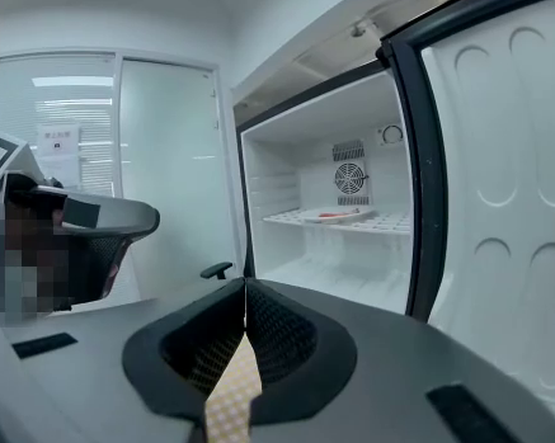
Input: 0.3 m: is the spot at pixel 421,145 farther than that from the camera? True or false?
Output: False
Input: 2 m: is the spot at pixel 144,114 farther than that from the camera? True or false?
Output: False
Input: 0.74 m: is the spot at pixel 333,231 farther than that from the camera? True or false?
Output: False
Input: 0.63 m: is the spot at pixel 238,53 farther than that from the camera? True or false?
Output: True
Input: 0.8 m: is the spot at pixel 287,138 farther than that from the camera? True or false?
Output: False
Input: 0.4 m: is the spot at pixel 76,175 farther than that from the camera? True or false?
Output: True
